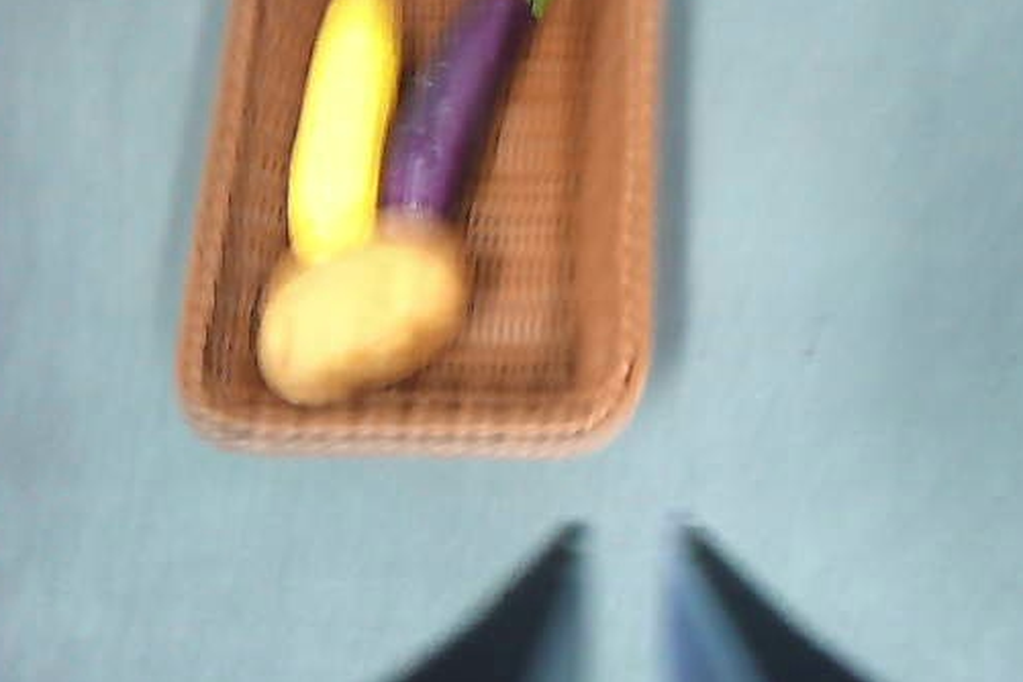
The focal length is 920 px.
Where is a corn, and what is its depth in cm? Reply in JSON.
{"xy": [344, 119], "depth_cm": 42.8}
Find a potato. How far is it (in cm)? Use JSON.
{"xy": [362, 323], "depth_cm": 38.5}
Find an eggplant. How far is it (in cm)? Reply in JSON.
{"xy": [464, 80], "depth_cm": 43.6}
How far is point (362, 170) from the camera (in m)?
0.423
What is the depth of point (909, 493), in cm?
43.6
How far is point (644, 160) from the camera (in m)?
0.415
